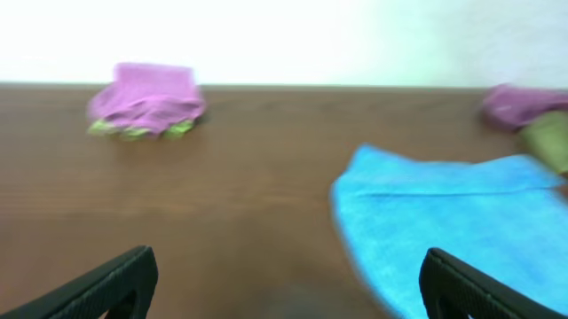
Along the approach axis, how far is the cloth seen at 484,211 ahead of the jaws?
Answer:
Counting only the direction the gripper points, the cloth seen at 484,211 is ahead of the jaw tips by 22.0 cm.
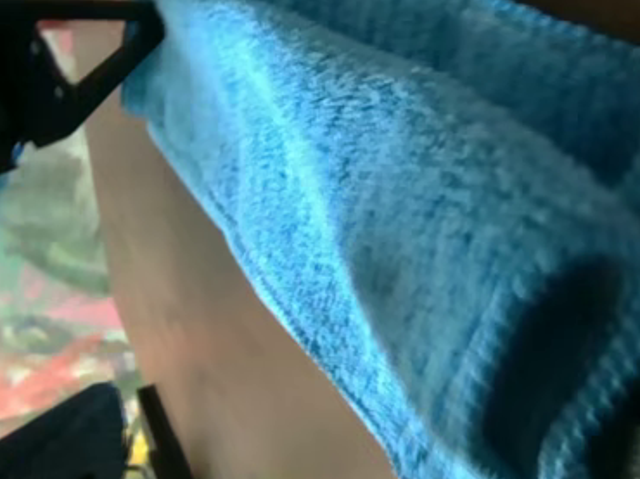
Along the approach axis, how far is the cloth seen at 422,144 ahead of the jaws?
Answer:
Counting only the direction the gripper points, the cloth is ahead of the jaw tips by 1.4 cm.
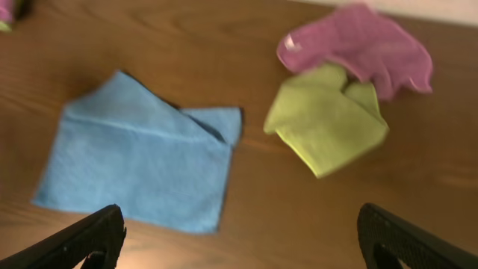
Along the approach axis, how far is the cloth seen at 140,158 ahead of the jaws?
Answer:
Counting only the direction the gripper points, the cloth seen at 140,158 is ahead of the jaw tips by 29.3 cm.
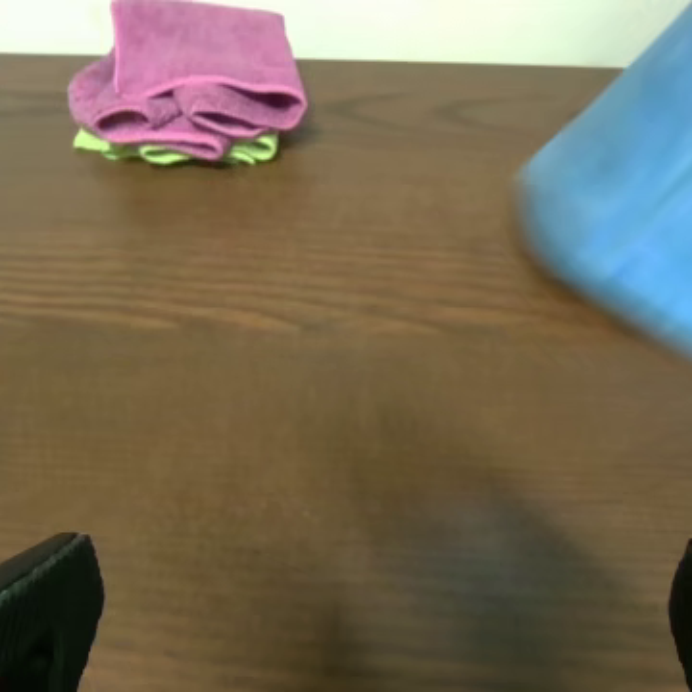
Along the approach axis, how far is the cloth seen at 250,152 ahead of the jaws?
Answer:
Counting only the direction the gripper points, the cloth seen at 250,152 is ahead of the jaw tips by 36.7 cm.
